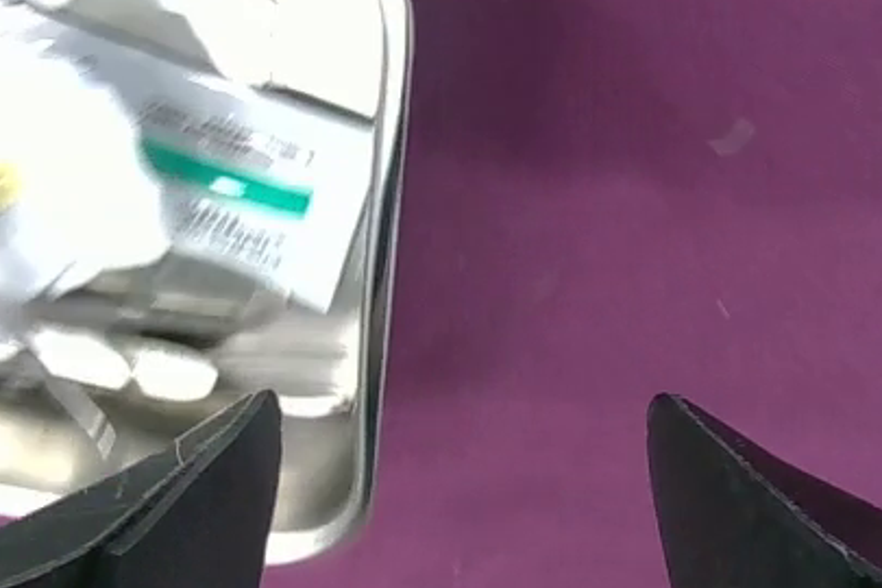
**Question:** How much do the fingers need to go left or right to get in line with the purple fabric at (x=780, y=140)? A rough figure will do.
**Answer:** 0.06 m right

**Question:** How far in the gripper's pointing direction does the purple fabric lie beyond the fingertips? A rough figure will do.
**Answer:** 0.05 m

